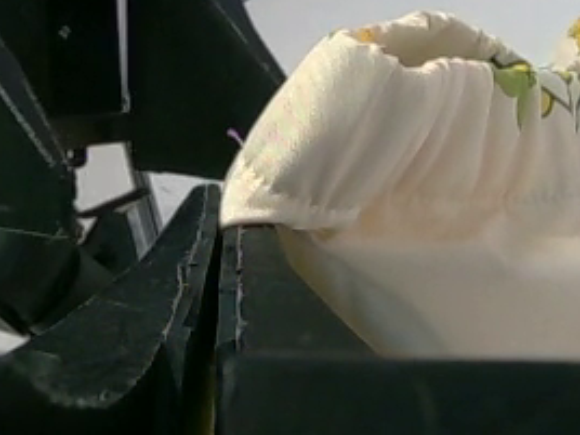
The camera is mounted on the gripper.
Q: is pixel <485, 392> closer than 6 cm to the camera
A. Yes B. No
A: A. Yes
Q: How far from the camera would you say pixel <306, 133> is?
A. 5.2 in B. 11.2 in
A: A. 5.2 in
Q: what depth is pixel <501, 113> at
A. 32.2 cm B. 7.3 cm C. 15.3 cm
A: C. 15.3 cm
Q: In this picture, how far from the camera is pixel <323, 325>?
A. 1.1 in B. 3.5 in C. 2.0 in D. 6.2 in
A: B. 3.5 in
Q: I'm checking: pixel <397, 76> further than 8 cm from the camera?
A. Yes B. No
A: A. Yes
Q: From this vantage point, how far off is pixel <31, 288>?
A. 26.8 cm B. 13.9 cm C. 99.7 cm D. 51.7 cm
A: D. 51.7 cm
